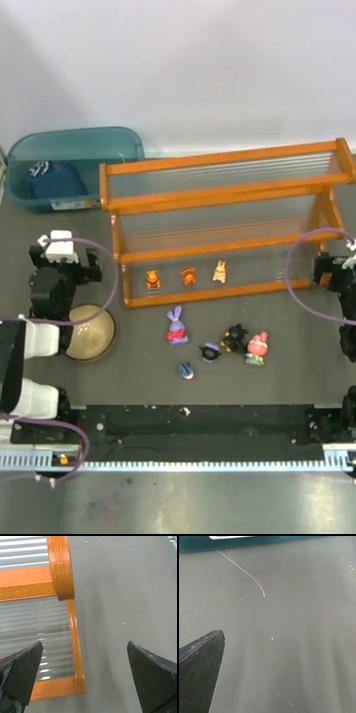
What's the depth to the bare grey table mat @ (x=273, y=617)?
26.2 centimeters
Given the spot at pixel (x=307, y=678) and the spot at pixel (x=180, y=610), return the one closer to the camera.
The spot at pixel (x=307, y=678)
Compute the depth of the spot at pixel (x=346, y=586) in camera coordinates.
26.8 centimeters
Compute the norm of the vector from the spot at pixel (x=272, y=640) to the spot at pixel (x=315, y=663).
5.2 centimeters
